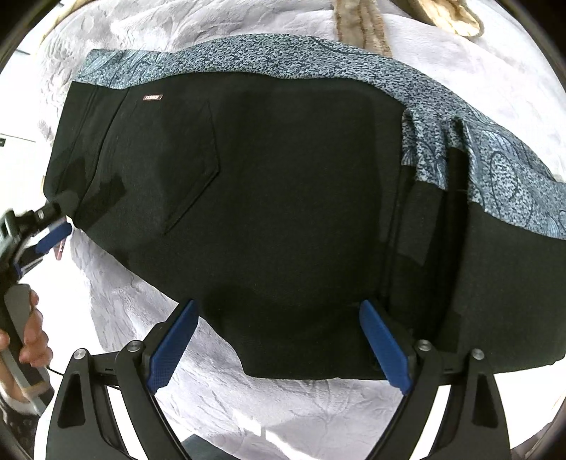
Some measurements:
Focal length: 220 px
(1) What is the direct line distance between pixel column 344, row 261 and pixel column 336, row 119? Answer in cm. Leave out the unit.
Solution: 9.4
(2) Camera-to-pixel column 344, row 261 range? Answer in cm. Leave out the unit.
Solution: 12.3
(3) So is pixel column 271, row 74 further from the camera than 6 cm, would you say? True or false?
Solution: true
(4) I'm trying to figure out if pixel column 272, row 427 or pixel column 377, row 371 is closer to the camera. Which?
Solution: pixel column 377, row 371
(5) In this picture, how far from the camera is pixel column 336, row 119? Answer in cm. Leave out the unit.
Solution: 12.7
(6) Compute the depth of pixel column 420, row 209 in camera coordinates. Answer in cm. Leave out the unit.
Solution: 11.5
